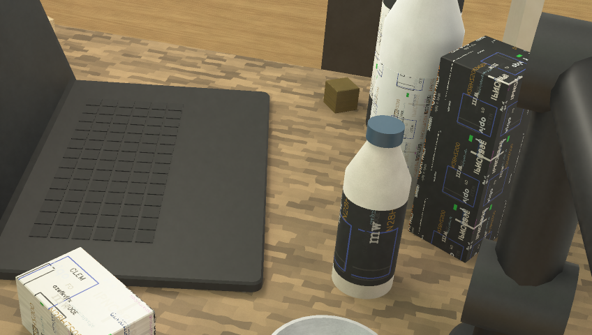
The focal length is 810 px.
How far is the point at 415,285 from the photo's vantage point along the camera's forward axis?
0.734 metres

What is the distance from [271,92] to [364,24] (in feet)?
4.441

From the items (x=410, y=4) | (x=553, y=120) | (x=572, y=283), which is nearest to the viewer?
(x=553, y=120)

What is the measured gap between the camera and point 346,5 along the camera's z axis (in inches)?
90.73

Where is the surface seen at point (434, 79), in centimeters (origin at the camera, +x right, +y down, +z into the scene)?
(12.9, -8.1, 75.3)

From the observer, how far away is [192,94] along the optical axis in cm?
98.0

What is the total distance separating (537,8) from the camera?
7.270 ft

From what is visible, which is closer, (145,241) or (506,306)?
(506,306)

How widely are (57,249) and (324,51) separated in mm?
1751

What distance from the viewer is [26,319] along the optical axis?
0.644 meters

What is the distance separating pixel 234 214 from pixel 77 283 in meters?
0.195

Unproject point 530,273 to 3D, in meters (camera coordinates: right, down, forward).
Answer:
(0.161, 0.072, 0.556)

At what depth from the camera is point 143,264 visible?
27.97 inches

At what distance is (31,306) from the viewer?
0.624 m

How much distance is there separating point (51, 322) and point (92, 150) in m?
0.288

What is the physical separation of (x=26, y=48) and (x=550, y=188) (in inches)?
23.03

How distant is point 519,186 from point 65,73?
60.5 cm

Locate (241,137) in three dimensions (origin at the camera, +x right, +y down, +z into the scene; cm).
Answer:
(-6.1, -3.3, 90.4)

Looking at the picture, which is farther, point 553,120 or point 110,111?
point 110,111

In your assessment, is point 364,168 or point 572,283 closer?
point 572,283

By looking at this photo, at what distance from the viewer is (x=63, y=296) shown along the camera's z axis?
612 mm

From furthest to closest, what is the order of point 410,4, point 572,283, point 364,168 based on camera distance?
point 410,4 → point 364,168 → point 572,283

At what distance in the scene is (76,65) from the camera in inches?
41.17
